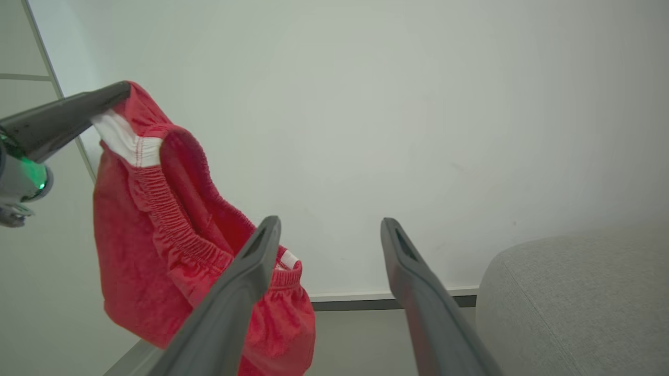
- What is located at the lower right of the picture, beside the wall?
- It is a rounded, grey, fabric-covered item that resembles part of a sofa.
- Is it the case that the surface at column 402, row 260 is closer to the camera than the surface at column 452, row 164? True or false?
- True
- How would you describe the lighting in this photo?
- Soft, even and fairly dim
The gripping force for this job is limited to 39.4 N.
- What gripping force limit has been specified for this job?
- The specified gripping force limit is 39.4 N.
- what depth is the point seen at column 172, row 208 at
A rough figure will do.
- About 17 cm.
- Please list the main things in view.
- Red fabric, robot grippers, pale wall, floor, grey upholstered surface
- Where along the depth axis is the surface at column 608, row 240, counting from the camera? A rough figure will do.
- Somewhere near 35 cm.
